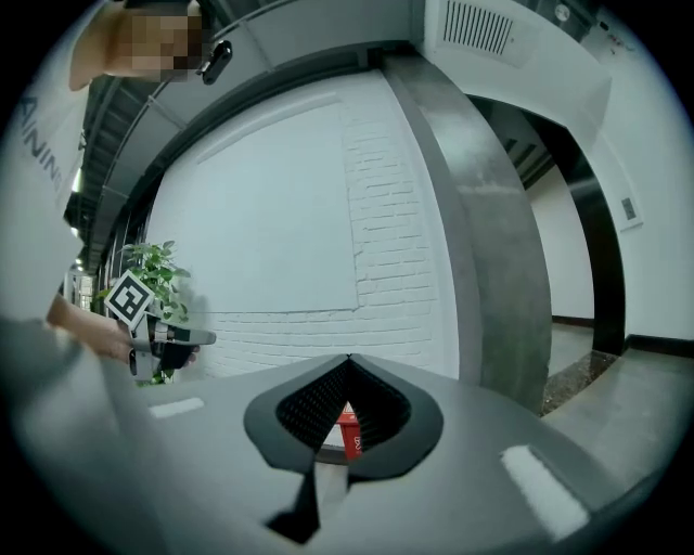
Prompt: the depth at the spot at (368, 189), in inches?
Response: Approximately 32.5 in

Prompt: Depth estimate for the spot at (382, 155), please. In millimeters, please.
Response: Approximately 832 mm

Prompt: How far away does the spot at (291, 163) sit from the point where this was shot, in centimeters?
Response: Approximately 94.9 cm

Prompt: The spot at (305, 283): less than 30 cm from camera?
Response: No

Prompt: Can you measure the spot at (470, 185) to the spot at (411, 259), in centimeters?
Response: Approximately 40.6 cm

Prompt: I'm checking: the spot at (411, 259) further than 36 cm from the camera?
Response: Yes

